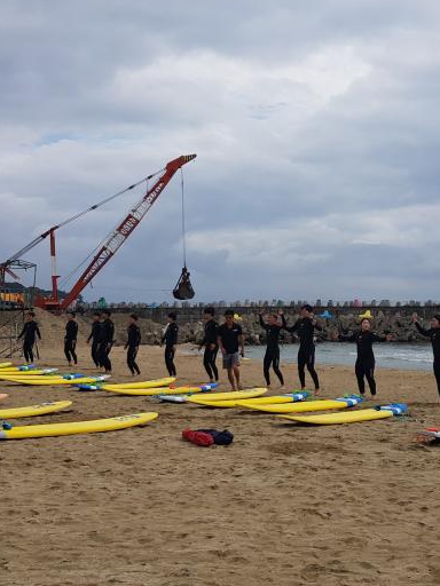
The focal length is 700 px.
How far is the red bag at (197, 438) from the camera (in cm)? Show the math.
Opposite edges: (181, 435), (214, 439)
True size ~ 37.7 cm
Apparent size = sqrt((214 - 181)**2 + (439 - 435)**2) = 33 px
Depth = focal length * true size / apparent size = 700 * 37.7 / 33 = 799.7 cm
